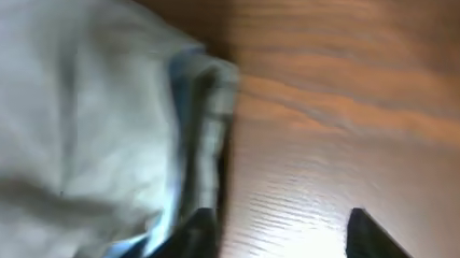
Input: Tell me the along-axis distance from the gripper's tips to the cloth at (x=67, y=157). Measure in cm. No need to be exact. Answer in a sentence.
Output: Along where the gripper points, the separation between its tips and the cloth at (x=67, y=157) is 16 centimetres.
Input: Is the cloth at (x=67, y=157) rightward of where the gripper currently is?
Output: No.
